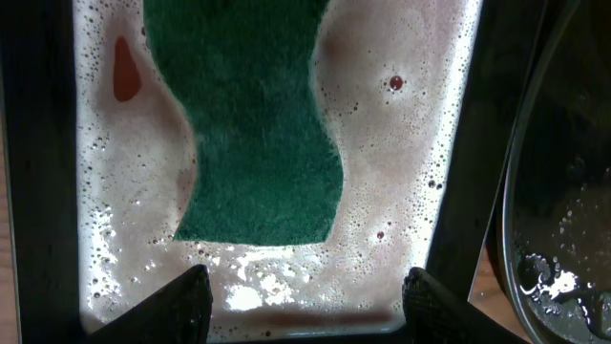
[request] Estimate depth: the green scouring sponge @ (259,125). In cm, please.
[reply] Maybe 14.1 cm.
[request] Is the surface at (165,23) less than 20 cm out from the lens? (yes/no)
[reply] Yes
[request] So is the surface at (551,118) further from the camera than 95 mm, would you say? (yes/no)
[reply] Yes
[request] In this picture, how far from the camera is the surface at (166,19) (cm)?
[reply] 12.3 cm or so.
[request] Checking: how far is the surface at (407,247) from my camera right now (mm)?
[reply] The camera is 177 mm from the surface at (407,247).
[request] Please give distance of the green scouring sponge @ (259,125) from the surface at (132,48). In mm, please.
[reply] approx 60 mm
